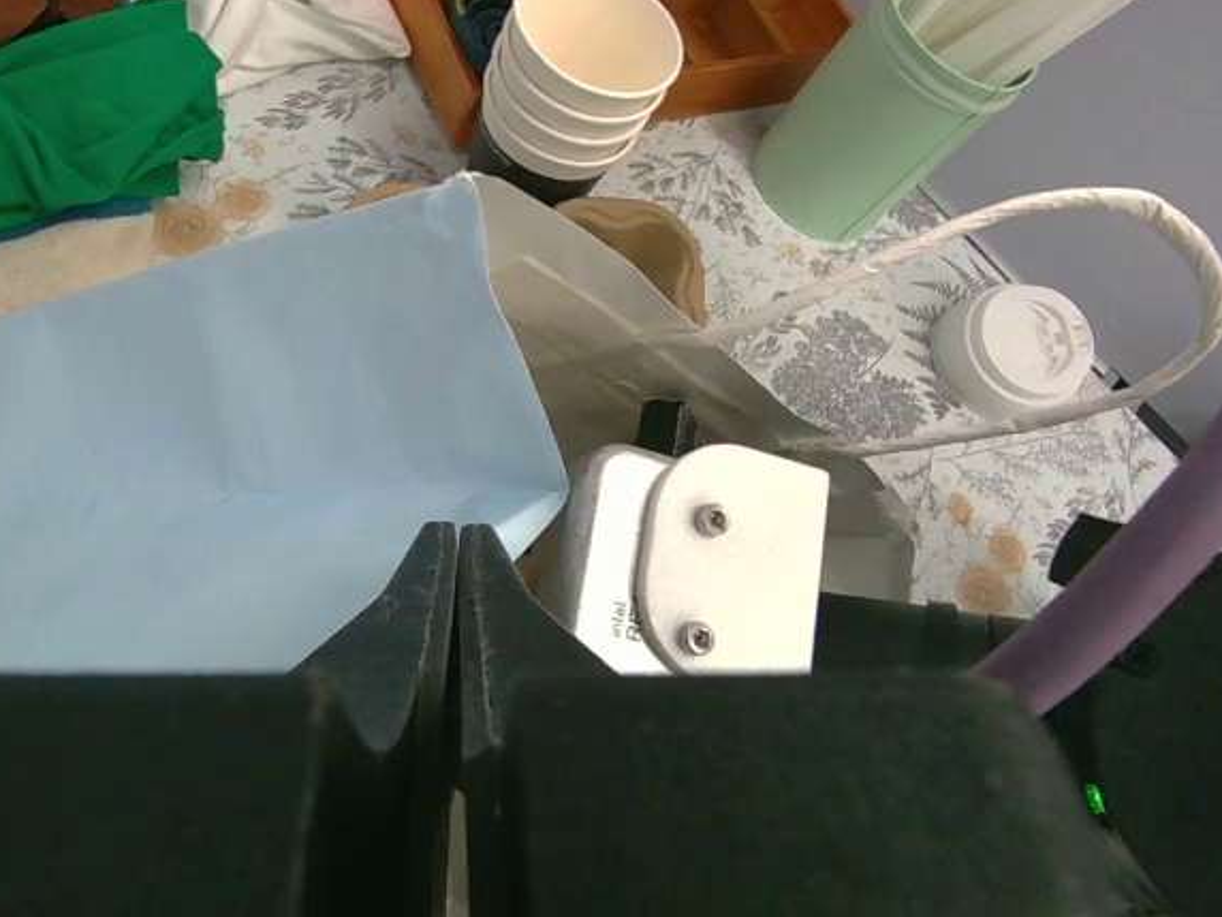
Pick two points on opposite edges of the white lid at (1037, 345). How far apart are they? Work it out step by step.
Actual span ≈ 8.8 cm
Endpoints: (968, 340), (1093, 350)
Apparent span = √((1093 - 968)² + (350 - 340)²) = 125 px
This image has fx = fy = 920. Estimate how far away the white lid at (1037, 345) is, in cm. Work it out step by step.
Depth = focal length × actual span / apparent span = 920 × 8.8 / 125 = 64.8 cm
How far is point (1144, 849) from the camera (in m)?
0.13
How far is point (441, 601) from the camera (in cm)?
10.6
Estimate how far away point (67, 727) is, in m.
0.03
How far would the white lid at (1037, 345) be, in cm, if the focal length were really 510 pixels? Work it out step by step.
Depth = focal length × actual span / apparent span = 510 × 8.8 / 125 = 35.9 cm
